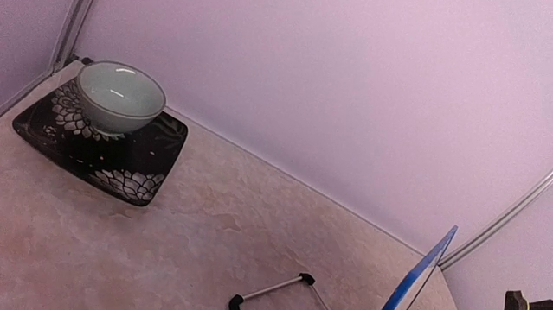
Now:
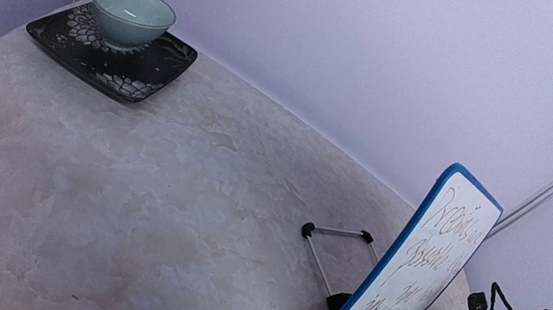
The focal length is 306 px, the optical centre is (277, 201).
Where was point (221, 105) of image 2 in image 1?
[216, 180]
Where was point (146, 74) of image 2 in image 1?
[143, 162]
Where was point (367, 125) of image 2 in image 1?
[350, 171]
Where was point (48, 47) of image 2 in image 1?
[38, 145]
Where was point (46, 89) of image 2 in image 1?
[48, 197]
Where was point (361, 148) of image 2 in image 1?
[344, 191]
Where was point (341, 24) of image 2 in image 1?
[323, 80]
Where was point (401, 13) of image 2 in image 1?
[380, 64]
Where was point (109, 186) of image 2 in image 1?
[139, 298]
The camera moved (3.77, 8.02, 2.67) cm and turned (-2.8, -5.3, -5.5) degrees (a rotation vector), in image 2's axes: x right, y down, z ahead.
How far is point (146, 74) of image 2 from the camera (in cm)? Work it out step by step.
In image 1: (143, 162)
Lens distortion: too large to triangulate
Estimated depth ≈ 34.1 cm
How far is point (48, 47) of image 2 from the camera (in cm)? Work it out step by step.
In image 1: (38, 145)
Lens distortion: too large to triangulate
Estimated depth ≈ 24.0 cm
